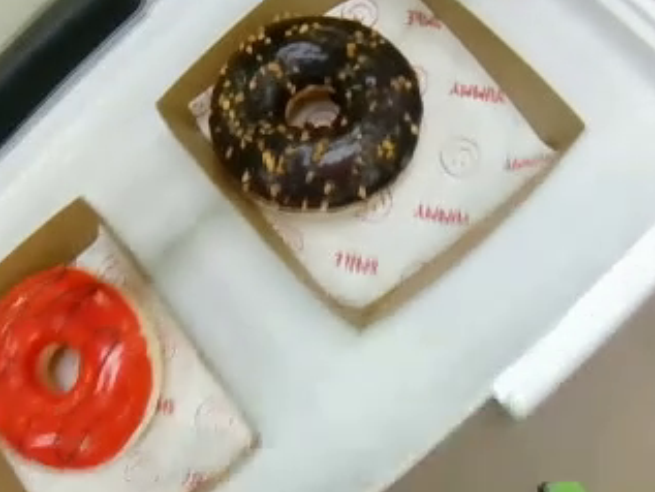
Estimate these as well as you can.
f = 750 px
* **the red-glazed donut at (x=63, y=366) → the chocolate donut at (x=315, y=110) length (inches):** 6.3
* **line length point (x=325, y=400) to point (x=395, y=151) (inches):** 4.3
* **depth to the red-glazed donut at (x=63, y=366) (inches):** 12.6
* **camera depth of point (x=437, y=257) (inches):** 12.5
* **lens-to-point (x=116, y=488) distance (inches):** 12.7
